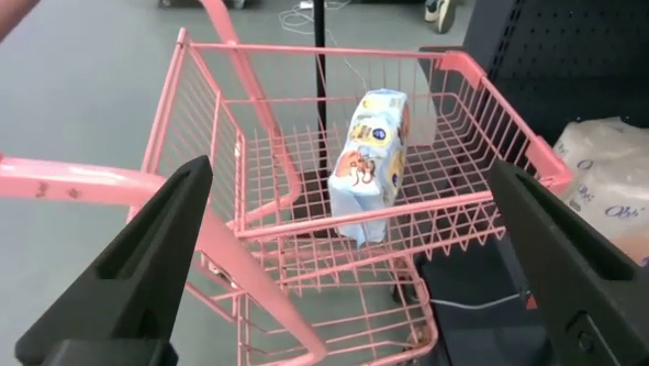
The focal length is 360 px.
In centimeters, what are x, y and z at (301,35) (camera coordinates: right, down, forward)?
(-13.6, -86.1, 212.8)

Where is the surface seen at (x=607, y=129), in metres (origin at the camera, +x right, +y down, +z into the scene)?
(0.408, -0.077, 0.518)

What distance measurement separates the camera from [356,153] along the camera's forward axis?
18.53 inches

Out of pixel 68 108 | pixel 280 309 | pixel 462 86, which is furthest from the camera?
pixel 68 108

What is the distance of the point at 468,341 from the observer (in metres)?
0.866

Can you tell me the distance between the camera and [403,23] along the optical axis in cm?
220.4

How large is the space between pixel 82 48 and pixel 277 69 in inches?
42.47

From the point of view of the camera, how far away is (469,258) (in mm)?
986

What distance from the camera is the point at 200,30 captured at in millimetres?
2122

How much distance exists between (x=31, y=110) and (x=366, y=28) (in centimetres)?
176.5

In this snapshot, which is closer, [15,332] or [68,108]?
[15,332]

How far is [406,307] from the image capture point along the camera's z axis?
912 mm

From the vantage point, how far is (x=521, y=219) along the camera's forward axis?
10.8 cm

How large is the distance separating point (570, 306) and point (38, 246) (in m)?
1.480

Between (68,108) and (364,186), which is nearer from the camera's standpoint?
(364,186)

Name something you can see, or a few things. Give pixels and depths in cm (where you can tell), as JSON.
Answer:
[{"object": "cart", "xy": [249, 125]}, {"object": "pack", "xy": [370, 164], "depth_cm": 46.0}]

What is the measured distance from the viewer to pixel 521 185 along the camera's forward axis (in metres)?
0.111

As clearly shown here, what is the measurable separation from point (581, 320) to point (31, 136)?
1.937 m
